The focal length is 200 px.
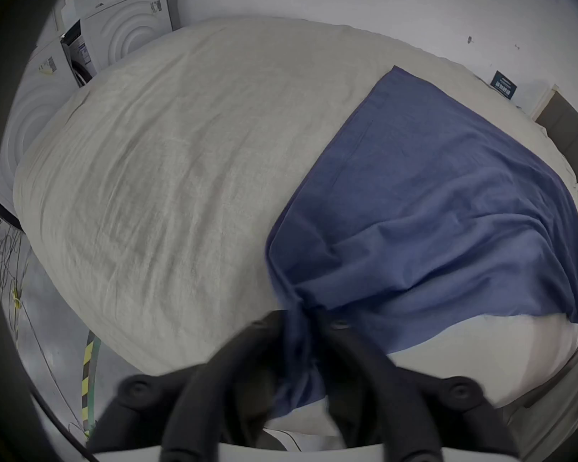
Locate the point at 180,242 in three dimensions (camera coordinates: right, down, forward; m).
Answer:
(-0.080, 0.009, 0.136)

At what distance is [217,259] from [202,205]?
46 mm

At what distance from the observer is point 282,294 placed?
0.132 m

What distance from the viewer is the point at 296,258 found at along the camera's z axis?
0.149 meters

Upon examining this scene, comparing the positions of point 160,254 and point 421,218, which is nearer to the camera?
point 160,254

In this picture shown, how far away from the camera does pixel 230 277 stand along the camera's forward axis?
0.128 m

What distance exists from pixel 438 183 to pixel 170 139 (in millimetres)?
298

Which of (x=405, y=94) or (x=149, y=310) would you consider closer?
(x=149, y=310)

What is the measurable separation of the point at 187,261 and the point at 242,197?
0.063 meters

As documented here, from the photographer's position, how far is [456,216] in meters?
0.162

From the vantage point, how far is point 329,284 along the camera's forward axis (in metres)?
0.138

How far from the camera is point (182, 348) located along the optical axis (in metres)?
0.109

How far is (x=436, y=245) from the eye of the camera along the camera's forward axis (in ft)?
0.492

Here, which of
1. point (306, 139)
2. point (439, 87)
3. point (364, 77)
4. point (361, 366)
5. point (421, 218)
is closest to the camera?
point (361, 366)

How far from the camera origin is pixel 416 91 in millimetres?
234

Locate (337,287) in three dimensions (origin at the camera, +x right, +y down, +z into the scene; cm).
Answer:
(3.4, 4.0, 13.7)

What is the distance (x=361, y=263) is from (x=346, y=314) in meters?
0.038

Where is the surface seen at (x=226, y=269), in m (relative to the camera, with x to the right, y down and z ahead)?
(-0.042, 0.026, 0.130)

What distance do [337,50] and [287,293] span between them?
46.1 cm

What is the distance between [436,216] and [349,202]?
0.298 ft

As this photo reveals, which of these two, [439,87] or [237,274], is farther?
[439,87]

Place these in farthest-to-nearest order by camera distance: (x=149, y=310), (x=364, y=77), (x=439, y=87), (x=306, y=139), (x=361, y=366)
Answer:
(x=439, y=87)
(x=364, y=77)
(x=306, y=139)
(x=149, y=310)
(x=361, y=366)

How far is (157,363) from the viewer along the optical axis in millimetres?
102
